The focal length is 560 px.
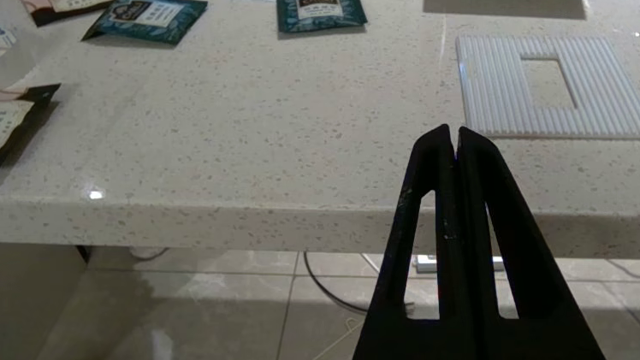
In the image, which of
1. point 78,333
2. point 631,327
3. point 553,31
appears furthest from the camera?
point 78,333

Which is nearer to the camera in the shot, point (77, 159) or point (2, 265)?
point (77, 159)

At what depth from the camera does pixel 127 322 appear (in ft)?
4.666

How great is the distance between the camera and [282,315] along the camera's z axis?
1.374m

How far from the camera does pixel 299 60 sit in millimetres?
443

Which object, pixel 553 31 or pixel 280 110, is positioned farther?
pixel 553 31

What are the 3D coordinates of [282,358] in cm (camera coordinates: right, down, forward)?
(-7.9, 40.6, 129.6)

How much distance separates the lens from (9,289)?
1.302m

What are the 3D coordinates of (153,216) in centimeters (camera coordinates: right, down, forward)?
(-9.5, 2.1, 34.2)

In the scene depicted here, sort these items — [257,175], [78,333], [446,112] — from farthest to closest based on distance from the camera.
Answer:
[78,333]
[446,112]
[257,175]

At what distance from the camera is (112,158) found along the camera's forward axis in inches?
14.57

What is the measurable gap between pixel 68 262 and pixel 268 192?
130.8 centimetres

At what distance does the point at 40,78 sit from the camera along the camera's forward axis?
449mm

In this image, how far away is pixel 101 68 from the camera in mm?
453

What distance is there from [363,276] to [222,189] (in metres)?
1.120

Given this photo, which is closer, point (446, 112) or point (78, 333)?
point (446, 112)

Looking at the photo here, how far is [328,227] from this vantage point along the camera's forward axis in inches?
12.91

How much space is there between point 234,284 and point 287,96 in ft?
3.653

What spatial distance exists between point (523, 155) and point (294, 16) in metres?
0.244

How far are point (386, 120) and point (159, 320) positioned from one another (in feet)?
3.875

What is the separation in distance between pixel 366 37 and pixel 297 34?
0.059 metres

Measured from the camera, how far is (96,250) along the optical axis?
5.259 ft

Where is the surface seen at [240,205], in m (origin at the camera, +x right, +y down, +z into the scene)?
(-0.044, 0.014, 0.328)
